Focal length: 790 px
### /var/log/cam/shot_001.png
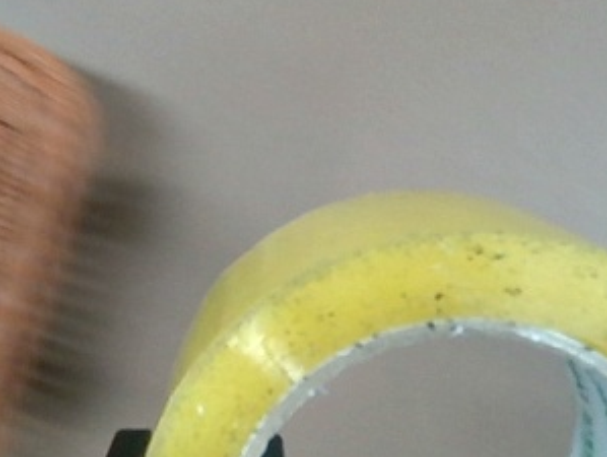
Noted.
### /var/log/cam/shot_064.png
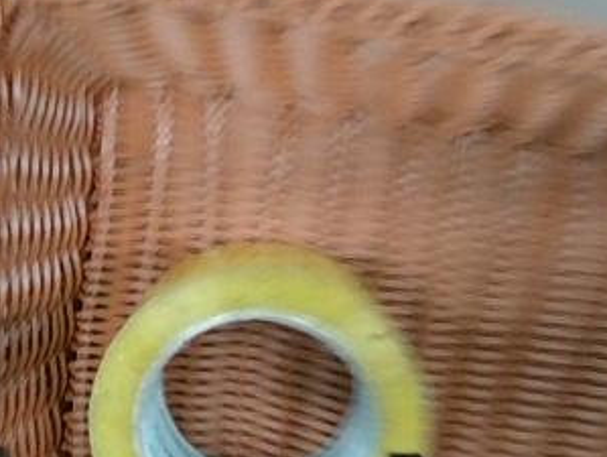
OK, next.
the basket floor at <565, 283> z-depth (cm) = 31.0
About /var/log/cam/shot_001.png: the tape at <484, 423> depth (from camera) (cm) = 39.4
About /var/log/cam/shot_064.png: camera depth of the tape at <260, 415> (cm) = 32.1
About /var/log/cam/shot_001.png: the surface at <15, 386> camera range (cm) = 38.0
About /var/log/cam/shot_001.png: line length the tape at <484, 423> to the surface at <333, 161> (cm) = 14.8
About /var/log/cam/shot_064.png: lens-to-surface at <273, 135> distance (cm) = 30.2
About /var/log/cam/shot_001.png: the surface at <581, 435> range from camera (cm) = 18.5
